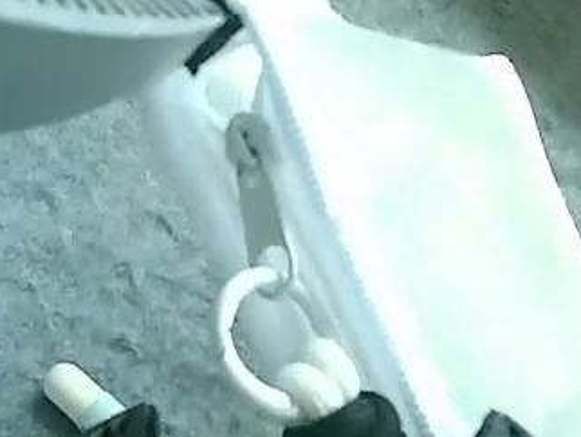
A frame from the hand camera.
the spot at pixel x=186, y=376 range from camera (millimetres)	232
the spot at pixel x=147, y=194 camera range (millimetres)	265
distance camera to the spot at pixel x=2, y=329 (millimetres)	216
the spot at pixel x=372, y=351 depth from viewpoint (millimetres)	134
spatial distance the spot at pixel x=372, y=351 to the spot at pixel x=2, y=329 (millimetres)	124
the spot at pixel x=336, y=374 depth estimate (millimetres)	128
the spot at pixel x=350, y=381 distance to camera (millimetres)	129
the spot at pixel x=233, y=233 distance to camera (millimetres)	144
